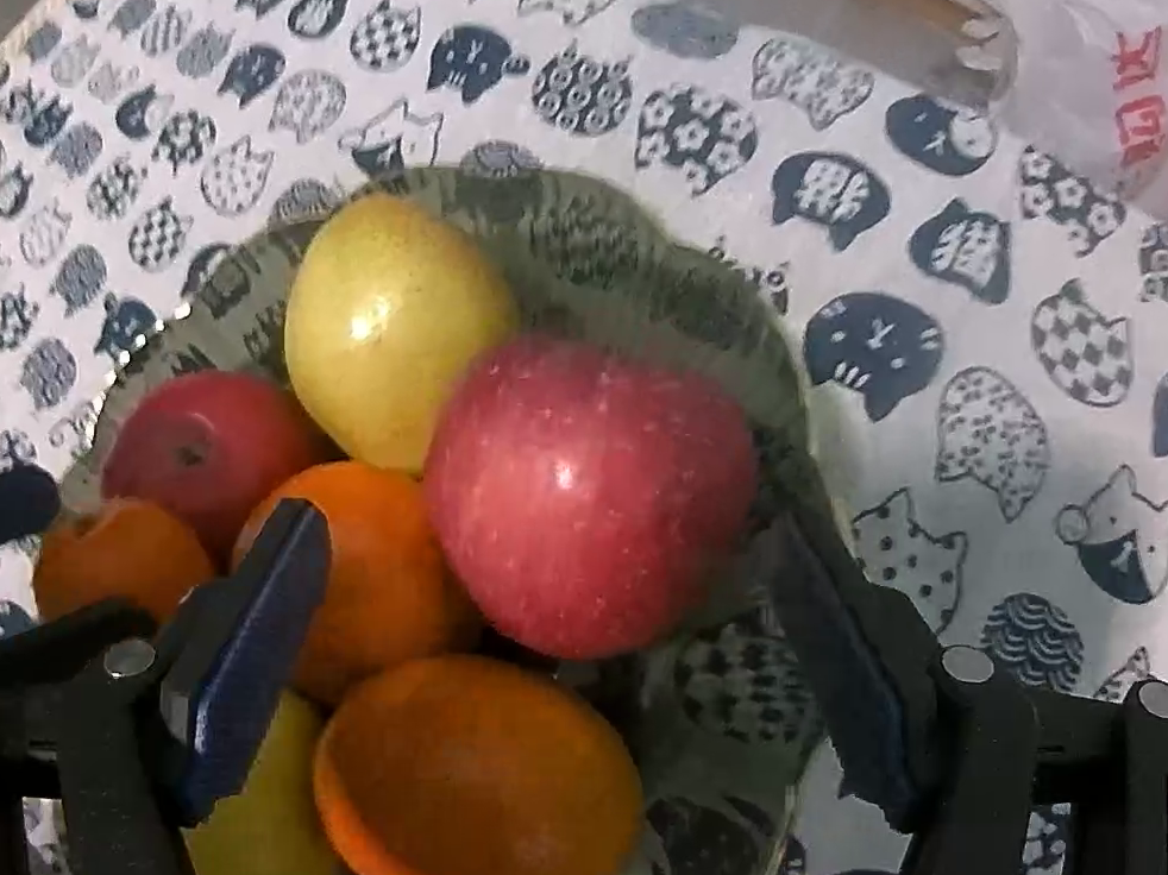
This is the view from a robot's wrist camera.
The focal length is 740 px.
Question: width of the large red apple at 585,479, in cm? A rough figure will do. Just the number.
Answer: 6

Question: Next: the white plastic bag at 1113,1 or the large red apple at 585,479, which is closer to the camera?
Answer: large red apple

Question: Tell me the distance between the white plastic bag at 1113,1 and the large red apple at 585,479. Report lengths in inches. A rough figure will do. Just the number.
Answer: 22

